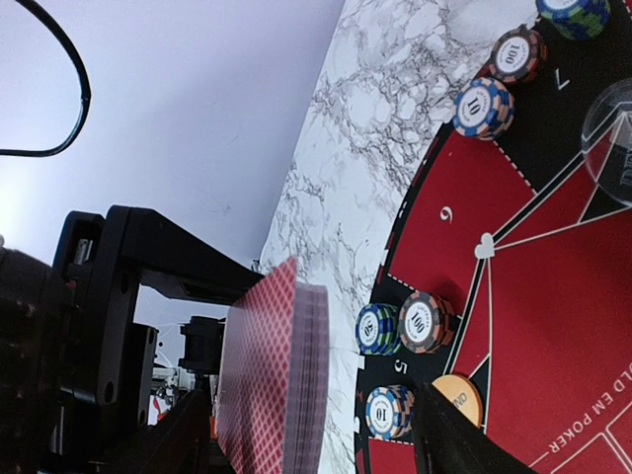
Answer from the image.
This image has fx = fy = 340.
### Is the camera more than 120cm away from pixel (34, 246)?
No.

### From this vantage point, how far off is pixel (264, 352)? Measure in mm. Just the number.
88

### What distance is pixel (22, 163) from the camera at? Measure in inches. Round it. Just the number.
19

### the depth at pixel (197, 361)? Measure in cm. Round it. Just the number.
43

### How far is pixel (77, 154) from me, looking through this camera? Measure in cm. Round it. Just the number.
52

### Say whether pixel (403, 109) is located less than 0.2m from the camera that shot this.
No.

